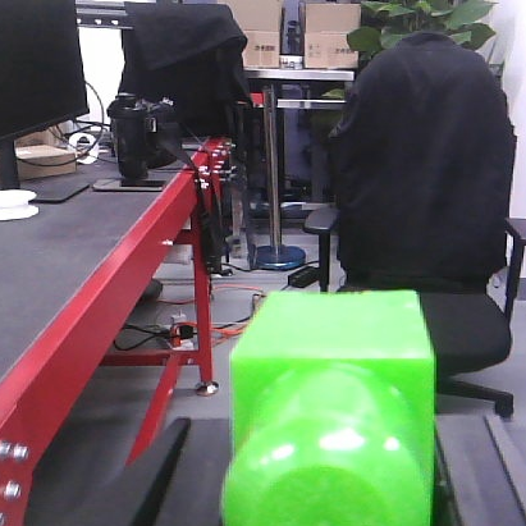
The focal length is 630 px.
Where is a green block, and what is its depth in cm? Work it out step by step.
Location: (329, 384)
Opposite edges: (232, 453), (434, 453)
Apparent size = 434 − 232 = 202 px
Real size ≈ 2.9 cm
Distance = focal length × real size / apparent size = 630 × 2.9 / 202 = 9.0 cm
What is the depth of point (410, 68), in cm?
183.3
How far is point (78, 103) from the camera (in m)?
1.555
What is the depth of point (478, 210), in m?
1.877
